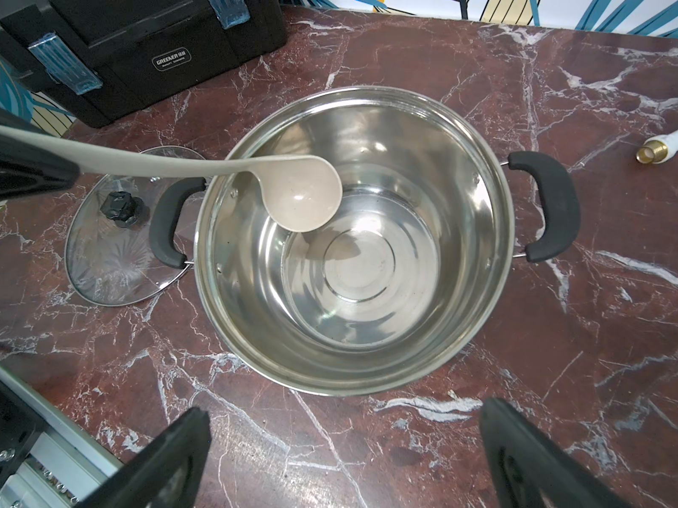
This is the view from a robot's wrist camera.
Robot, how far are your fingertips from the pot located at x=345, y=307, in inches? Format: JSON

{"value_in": 9.1}

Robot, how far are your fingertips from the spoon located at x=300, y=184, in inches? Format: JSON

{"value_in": 9.3}

